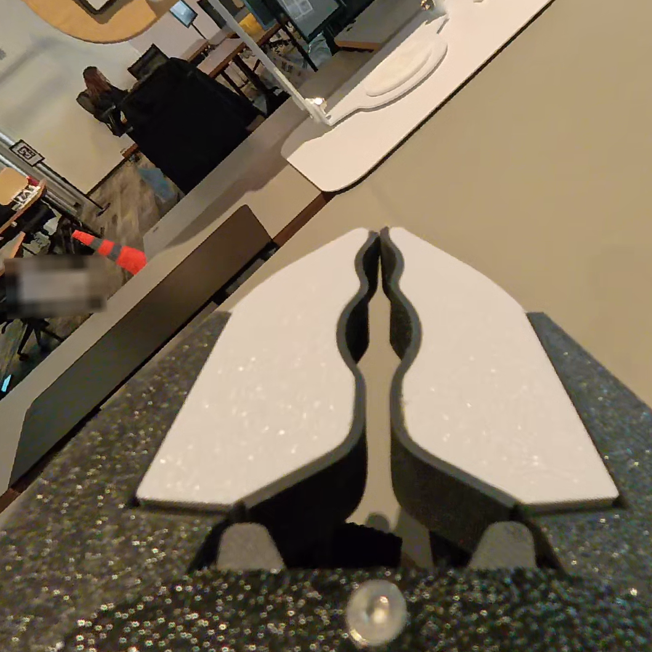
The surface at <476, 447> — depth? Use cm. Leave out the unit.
7.1

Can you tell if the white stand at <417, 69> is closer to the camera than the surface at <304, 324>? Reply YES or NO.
NO

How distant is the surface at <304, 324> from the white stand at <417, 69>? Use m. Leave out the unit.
0.329

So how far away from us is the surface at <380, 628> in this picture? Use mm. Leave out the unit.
56

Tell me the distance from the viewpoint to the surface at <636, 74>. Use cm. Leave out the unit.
21.4

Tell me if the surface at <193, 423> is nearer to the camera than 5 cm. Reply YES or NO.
NO

